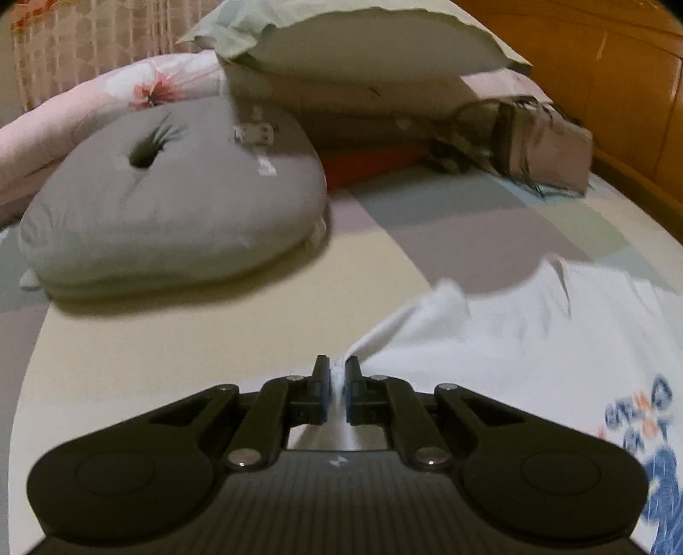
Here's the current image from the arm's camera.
(1) For the point at (133, 357) and the point at (558, 85), which is farther from the camera?
A) the point at (558, 85)
B) the point at (133, 357)
Solution: A)
(2) how far is the point at (133, 357) from the point at (154, 255) in real life
A) 152 millimeters
B) 16 millimeters
C) 72 millimeters
D) 34 millimeters
Solution: C)
(3) In this photo, does the point at (342, 194) lie less than 590 millimeters from the point the shot was taken from?
A) No
B) Yes
Solution: B)
